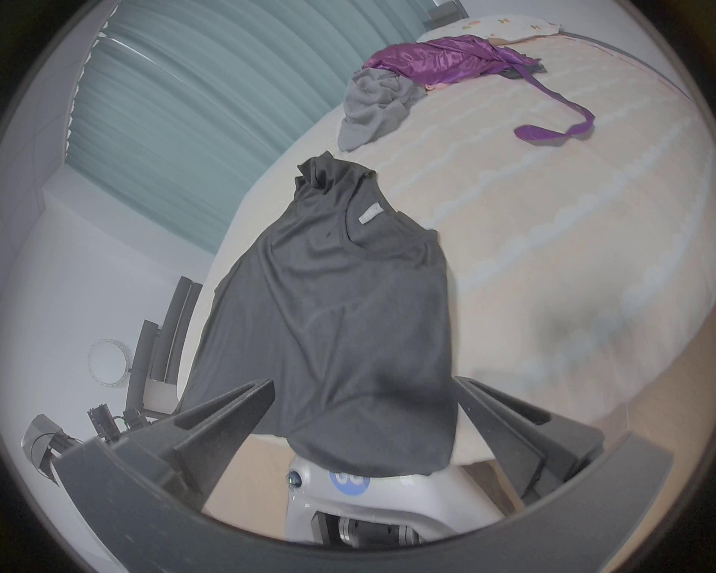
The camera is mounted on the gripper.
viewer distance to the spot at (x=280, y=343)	231 millimetres.
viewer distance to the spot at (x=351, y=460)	123 millimetres.
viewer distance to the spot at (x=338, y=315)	189 millimetres.
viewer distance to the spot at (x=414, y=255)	168 millimetres.
